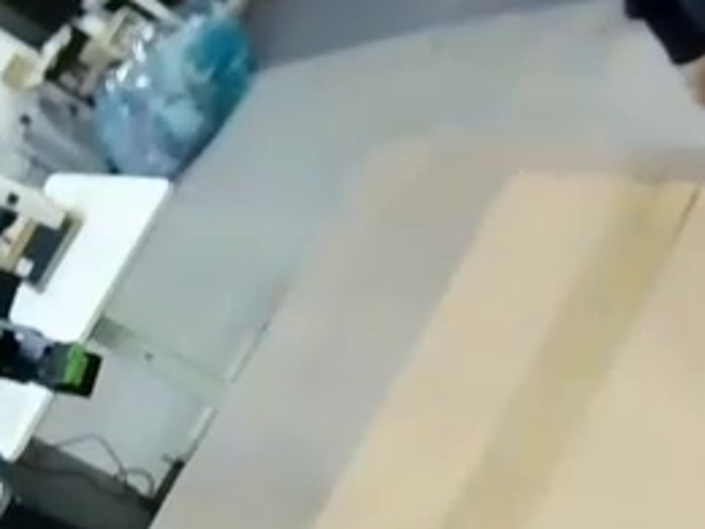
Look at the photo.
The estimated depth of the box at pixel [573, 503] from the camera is 0.40 metres.
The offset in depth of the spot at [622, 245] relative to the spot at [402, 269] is -0.36 metres.
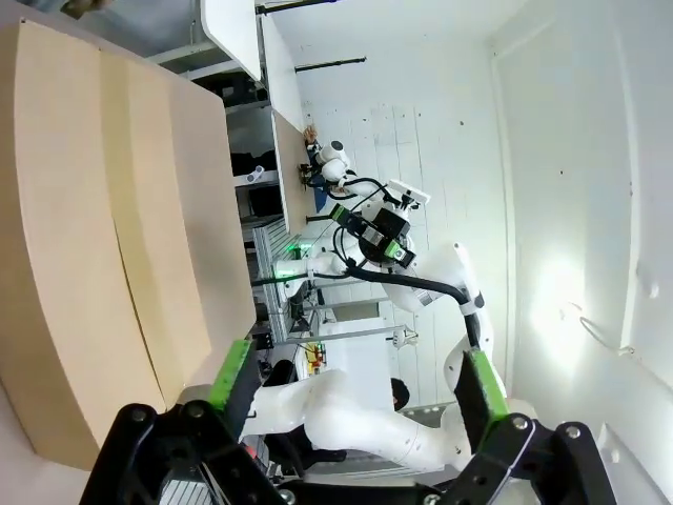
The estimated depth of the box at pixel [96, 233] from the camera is 0.27 metres.
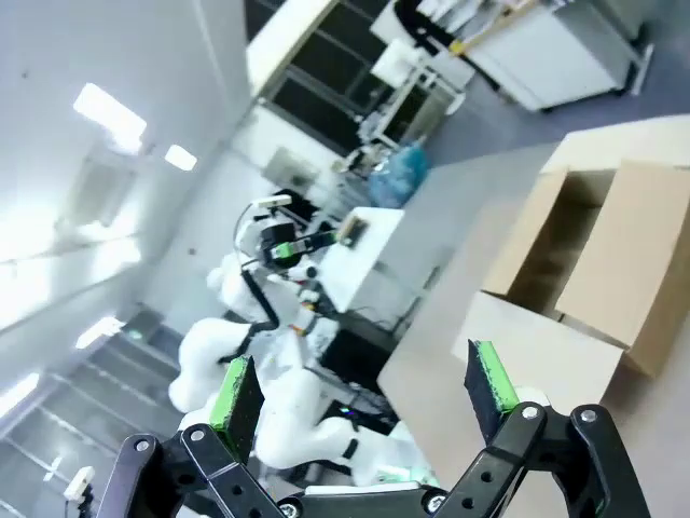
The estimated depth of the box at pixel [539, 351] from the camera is 0.47 metres.
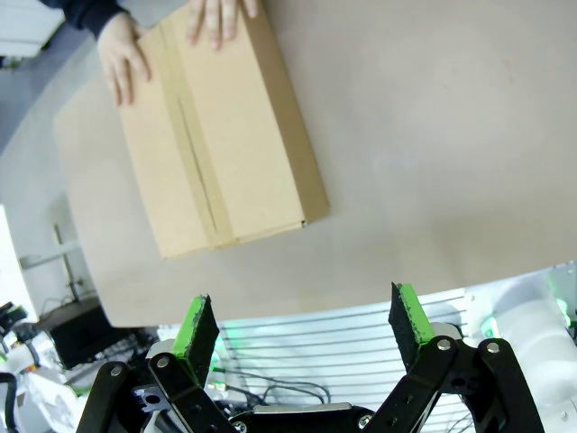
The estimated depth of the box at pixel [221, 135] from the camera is 0.40 metres.
